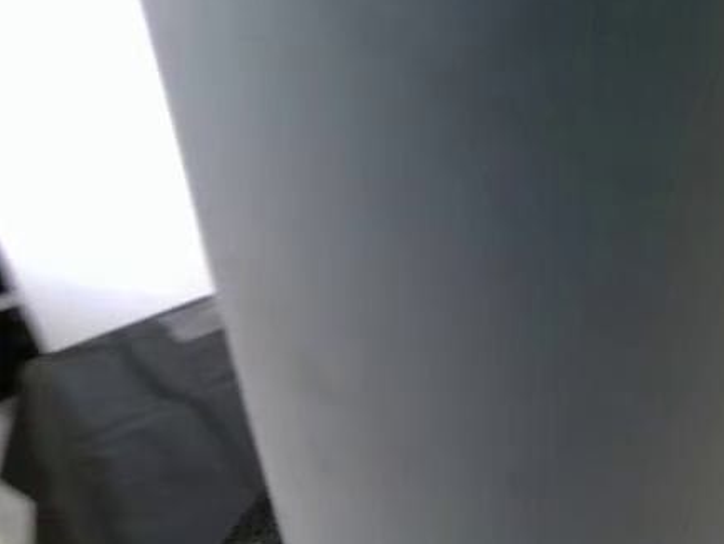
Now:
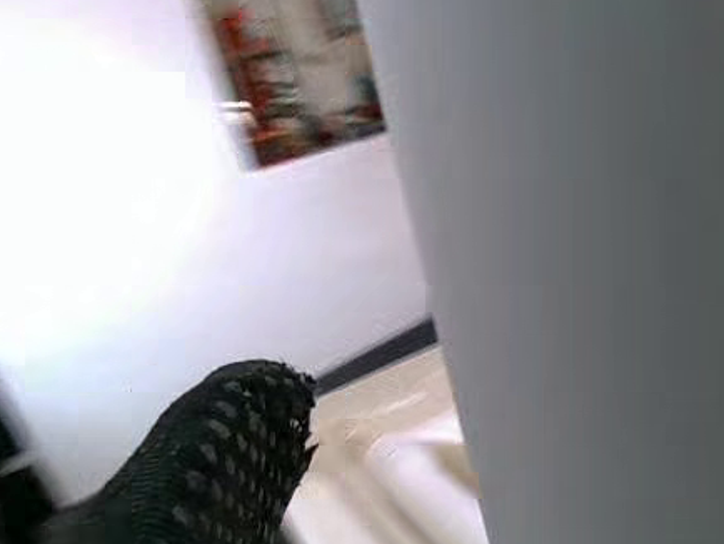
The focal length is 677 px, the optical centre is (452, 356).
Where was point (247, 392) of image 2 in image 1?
on the gripper
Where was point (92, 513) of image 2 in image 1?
on the gripper
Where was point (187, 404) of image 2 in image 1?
on the gripper
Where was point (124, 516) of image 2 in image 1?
on the gripper
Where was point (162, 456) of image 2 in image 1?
on the gripper
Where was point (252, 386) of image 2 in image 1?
on the gripper
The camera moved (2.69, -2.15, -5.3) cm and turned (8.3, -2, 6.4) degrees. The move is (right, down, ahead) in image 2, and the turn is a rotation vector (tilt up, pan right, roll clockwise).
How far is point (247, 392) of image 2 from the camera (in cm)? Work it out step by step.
Same point in image 1: it moves with the camera, so can't triangulate
Estimated depth: about 8.1 cm
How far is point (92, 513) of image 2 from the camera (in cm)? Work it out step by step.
Same point in image 1: it moves with the camera, so can't triangulate
Estimated depth: about 6.2 cm
